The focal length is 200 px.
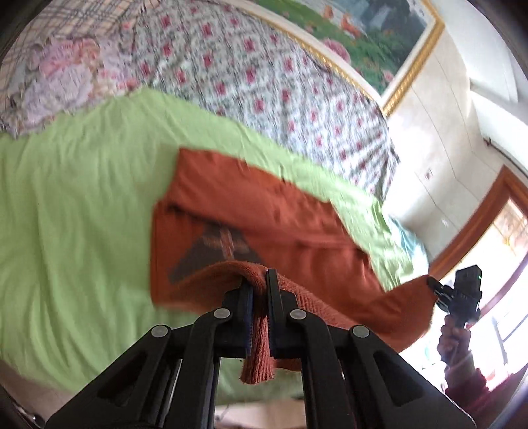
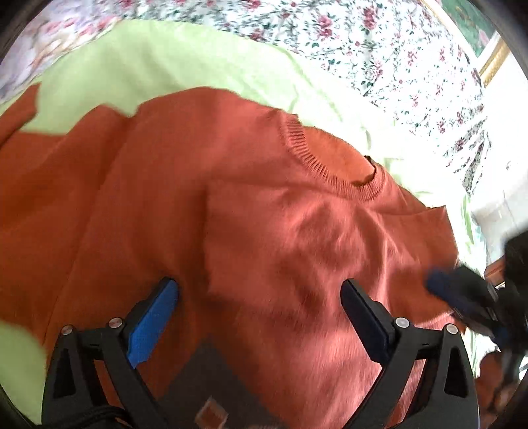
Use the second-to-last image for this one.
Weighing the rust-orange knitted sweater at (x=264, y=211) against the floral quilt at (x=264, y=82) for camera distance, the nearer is the rust-orange knitted sweater.
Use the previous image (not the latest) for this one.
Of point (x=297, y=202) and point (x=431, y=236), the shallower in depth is point (x=297, y=202).
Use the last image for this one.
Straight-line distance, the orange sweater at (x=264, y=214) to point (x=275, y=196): 2.1 centimetres.
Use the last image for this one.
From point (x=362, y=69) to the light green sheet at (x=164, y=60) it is 36.9 centimetres.
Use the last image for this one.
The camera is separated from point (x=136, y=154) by 11.6 centimetres.
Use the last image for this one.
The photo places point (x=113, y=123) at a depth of 12.3 centimetres.
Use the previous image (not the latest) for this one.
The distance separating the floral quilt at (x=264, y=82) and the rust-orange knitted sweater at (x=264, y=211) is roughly 46.0 centimetres.
